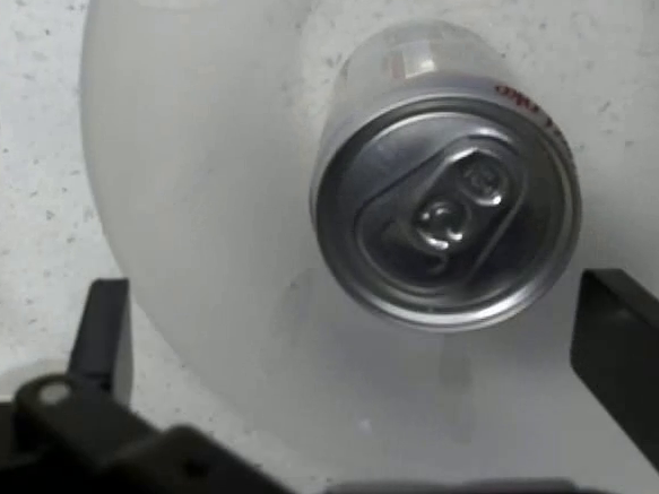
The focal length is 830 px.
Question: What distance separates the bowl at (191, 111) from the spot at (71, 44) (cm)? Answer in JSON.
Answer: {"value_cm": 6.7}

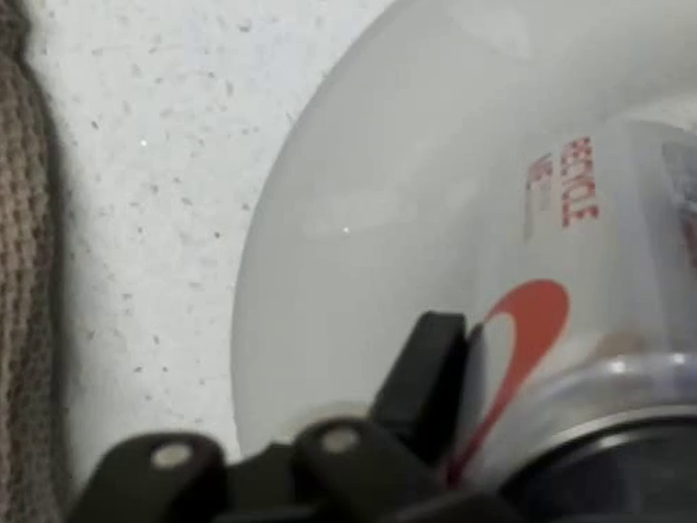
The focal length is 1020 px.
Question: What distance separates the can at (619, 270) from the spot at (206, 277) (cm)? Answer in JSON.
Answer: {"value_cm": 18.9}

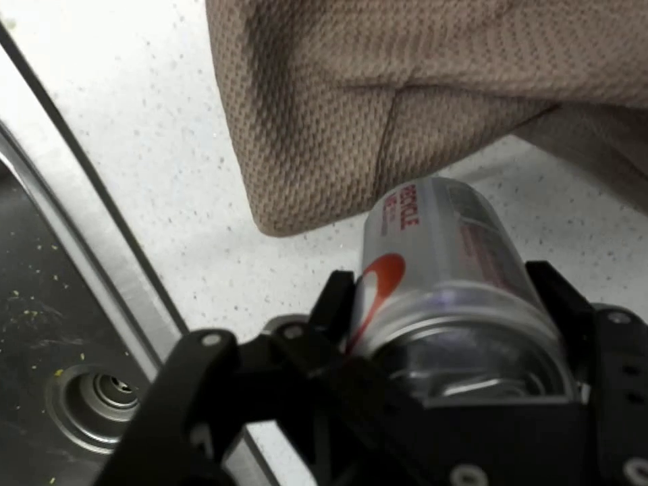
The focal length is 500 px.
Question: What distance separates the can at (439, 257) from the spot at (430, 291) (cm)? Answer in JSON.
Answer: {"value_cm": 1.7}

